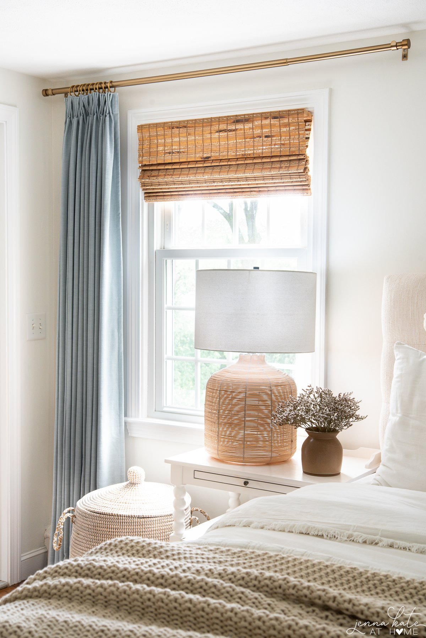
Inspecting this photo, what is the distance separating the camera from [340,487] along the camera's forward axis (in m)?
1.60

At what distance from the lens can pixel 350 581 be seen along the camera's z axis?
3.34 feet

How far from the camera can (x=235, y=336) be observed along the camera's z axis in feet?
7.68

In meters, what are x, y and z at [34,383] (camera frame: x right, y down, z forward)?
(-0.98, 0.36, 3.28)

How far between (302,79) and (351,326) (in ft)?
3.74

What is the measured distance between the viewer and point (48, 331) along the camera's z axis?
132 inches

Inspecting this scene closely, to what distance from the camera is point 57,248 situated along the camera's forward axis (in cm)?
338

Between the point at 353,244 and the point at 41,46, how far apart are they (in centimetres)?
170

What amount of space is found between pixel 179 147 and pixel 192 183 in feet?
0.66

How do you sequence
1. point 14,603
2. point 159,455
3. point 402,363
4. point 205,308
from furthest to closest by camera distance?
point 159,455, point 205,308, point 402,363, point 14,603

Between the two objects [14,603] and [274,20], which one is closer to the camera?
[14,603]

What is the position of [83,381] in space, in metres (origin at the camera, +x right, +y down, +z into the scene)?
(-0.68, 0.33, 3.12)

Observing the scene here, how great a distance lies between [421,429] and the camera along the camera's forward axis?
174cm

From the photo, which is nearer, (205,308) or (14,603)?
(14,603)

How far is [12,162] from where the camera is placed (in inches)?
122

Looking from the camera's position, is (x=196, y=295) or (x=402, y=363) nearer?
(x=402, y=363)

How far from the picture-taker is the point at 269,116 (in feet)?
9.00

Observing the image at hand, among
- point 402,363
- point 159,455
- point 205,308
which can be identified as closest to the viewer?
point 402,363

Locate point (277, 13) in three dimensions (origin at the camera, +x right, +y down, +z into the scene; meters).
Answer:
(0.26, -1.22, 2.38)

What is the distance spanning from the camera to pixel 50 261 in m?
3.36

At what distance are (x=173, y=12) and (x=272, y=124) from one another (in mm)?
650

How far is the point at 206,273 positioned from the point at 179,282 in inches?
29.4

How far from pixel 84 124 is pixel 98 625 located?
2737 millimetres
